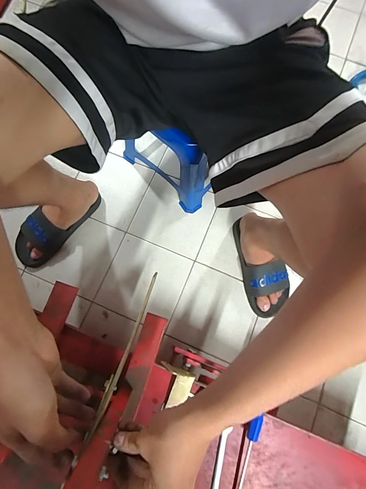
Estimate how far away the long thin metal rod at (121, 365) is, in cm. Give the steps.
Edges: (157, 275), (87, 441)
Physical span ≈ 25.2 cm
Apparent span = √((157 - 87)² + (441 - 275)²) = 180 px
Focal length ≈ 280 px
Depth = focal length × physical span / apparent span = 280 × 25.2 / 180 = 39.2 cm
